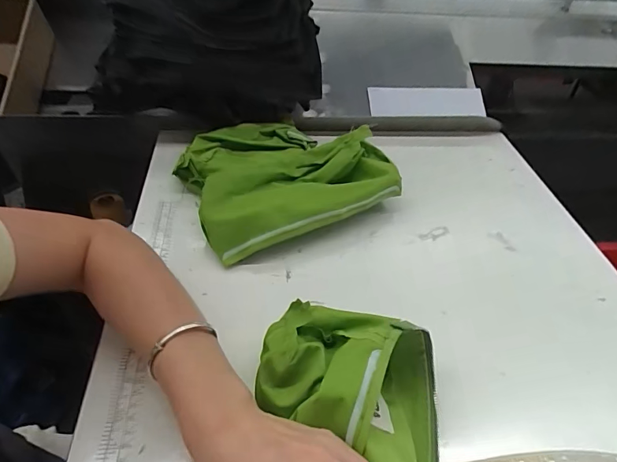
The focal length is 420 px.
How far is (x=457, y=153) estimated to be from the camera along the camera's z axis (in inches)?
24.86

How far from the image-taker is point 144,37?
0.572m

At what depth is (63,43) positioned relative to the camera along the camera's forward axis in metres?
0.825

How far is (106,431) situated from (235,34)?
49.2 centimetres

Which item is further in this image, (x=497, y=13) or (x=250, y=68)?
(x=497, y=13)

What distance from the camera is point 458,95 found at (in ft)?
2.740

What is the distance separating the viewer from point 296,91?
58.9cm

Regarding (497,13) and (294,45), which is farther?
(497,13)

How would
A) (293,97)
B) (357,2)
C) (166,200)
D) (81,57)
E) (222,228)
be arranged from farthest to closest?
(357,2), (81,57), (293,97), (166,200), (222,228)

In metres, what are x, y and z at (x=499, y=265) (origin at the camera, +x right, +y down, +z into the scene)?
(0.213, 0.038, 0.472)

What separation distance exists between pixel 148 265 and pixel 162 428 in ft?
0.426

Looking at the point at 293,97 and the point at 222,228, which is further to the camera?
the point at 293,97

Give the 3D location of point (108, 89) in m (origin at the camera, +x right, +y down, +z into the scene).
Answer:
(-0.271, -0.191, 0.572)

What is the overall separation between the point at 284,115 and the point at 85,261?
0.356m

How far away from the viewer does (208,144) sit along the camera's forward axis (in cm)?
56.4

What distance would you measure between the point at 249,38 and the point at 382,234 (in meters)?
0.319

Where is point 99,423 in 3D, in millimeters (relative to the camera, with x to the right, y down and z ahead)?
(-156, 144, 316)

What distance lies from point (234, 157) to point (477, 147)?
37.0 cm

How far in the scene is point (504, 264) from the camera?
47.2 cm

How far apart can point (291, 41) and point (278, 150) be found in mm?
153

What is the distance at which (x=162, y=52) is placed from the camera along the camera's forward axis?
573mm

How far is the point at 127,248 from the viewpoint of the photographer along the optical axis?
14.16 inches

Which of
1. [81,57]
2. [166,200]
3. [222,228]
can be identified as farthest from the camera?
[81,57]
